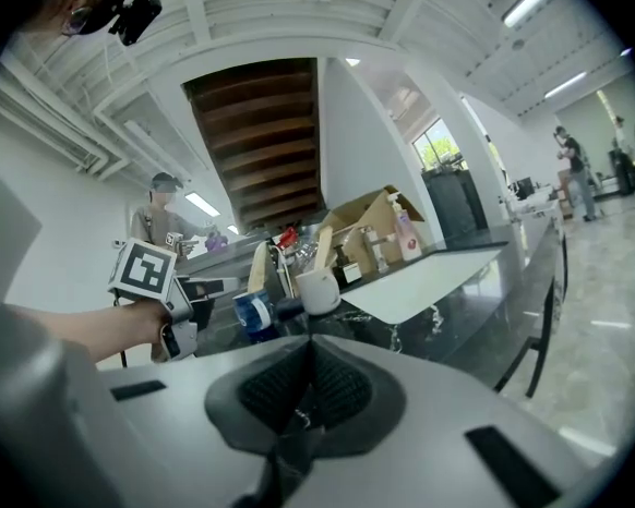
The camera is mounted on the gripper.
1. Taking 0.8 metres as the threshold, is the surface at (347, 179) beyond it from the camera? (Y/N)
Y
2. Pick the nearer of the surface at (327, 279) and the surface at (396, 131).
the surface at (327, 279)
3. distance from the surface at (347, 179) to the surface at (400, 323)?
1.757 metres
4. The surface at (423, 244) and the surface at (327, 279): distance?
0.565 metres
